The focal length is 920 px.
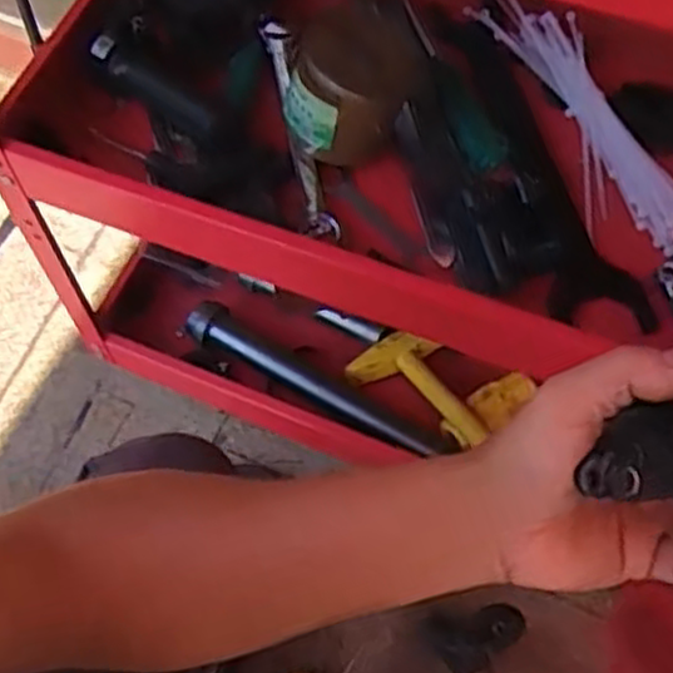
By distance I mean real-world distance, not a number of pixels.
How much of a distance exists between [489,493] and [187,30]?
1.663 ft

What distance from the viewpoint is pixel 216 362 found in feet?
2.985

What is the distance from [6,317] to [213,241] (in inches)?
19.46

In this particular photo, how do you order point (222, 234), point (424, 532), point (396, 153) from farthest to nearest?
point (396, 153), point (222, 234), point (424, 532)

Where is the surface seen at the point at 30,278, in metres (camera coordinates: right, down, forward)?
(-0.357, -0.067, 1.062)

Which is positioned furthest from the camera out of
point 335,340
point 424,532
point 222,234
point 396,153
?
point 335,340

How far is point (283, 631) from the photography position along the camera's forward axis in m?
0.398

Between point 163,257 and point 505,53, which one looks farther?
point 163,257

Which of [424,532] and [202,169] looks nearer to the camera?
[424,532]

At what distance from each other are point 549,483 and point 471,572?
0.052m

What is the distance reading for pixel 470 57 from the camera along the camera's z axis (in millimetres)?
760

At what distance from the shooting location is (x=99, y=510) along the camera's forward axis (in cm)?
39.9

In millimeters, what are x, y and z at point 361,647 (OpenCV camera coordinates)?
(24, 297, 866)

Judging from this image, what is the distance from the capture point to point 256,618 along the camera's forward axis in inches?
15.33

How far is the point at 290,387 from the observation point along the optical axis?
0.895 metres

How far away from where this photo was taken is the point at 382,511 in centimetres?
38.7

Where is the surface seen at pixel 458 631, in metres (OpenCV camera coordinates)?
(0.116, 0.281, 0.871)

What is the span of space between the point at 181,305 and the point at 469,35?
1.261ft

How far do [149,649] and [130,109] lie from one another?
1.465 feet

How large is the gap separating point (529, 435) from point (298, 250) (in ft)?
0.918

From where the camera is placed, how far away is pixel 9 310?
1.038 meters

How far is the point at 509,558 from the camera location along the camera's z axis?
1.241 ft

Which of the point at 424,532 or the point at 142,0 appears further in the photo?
the point at 142,0
